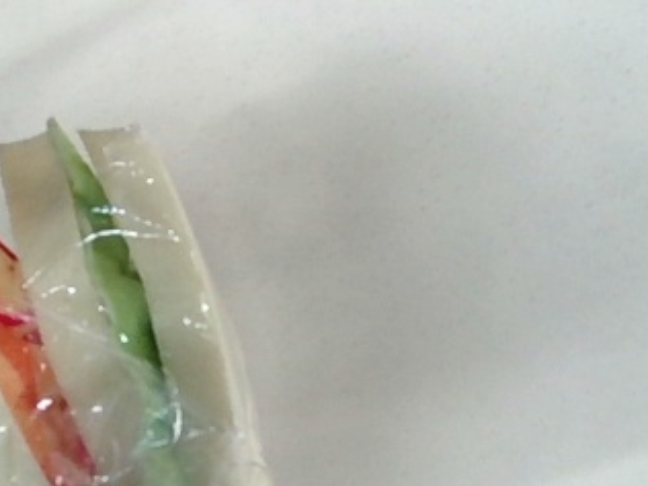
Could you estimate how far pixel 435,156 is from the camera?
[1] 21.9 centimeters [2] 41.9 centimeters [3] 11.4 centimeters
1

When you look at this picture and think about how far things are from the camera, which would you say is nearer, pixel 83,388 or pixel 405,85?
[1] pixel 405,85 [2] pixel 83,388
2

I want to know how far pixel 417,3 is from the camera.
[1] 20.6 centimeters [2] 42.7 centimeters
1

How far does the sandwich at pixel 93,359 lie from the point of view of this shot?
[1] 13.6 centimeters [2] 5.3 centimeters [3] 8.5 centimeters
1

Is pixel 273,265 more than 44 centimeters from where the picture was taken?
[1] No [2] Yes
1

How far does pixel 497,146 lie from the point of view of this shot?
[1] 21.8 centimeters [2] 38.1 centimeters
1

